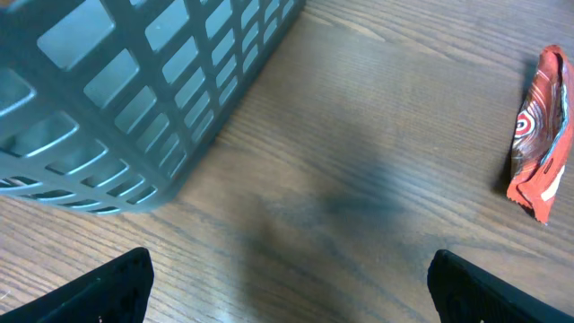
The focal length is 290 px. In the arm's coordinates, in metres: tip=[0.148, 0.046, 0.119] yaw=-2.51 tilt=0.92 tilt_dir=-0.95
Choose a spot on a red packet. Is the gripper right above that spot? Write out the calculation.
Red packet: pixel (544, 130)
Going straight down, the gripper lands at: (283, 287)
Error right in the image ≈ 0.213 m
Error up in the image ≈ 0.119 m
Image right, in the arm's axes = (cos(yaw), sin(yaw)) = (cos(-2.51), sin(-2.51)) = (-0.807, -0.590)
Image up, in the arm's axes = (-sin(yaw), cos(yaw)) = (0.590, -0.807)
Move = error right * image right + error up * image up = 0.213 * (-0.807, -0.590) + 0.119 * (0.590, -0.807) = (-0.102, -0.222) m
Target = tip + move = (0.148, 0.046) + (-0.102, -0.222) = (0.046, -0.176) m
Distance to move = sqrt((-0.102)^2 + (-0.222)^2) = 0.244 m
Lined up (within 0.02 m)? 0.244 >= 0.02, so no
